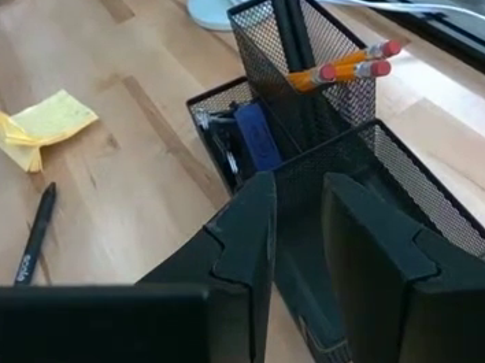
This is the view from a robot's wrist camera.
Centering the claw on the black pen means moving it 17.7 cm left and 12.4 cm down.
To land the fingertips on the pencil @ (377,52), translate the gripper 3.9 cm right, 1.3 cm up and 9.8 cm forward.
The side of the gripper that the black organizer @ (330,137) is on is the right.
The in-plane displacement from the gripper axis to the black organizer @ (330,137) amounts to 3.1 cm right and 5.4 cm down.
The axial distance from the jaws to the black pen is 20.1 cm.
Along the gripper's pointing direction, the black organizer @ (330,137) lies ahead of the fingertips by 16.2 cm.
